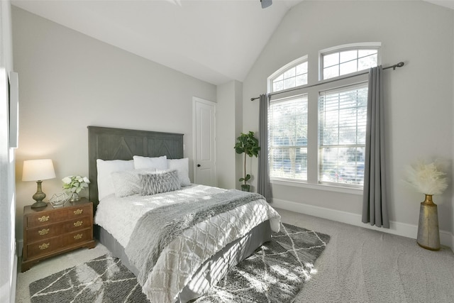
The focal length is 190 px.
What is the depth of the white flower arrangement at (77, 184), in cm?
244.7
